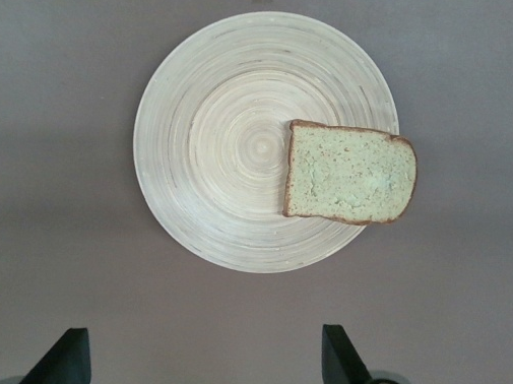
| hand-frame displacement to the bread at pixel (353, 175) | right by 14.6 cm, up by 4.9 cm, forward by 28.8 cm |
| forward gap from fingertips along the approach axis to the plate at pixel (221, 100) | 30.7 cm |
| Image-frame vertical shift to point the gripper at the plate at pixel (221, 100) | up |
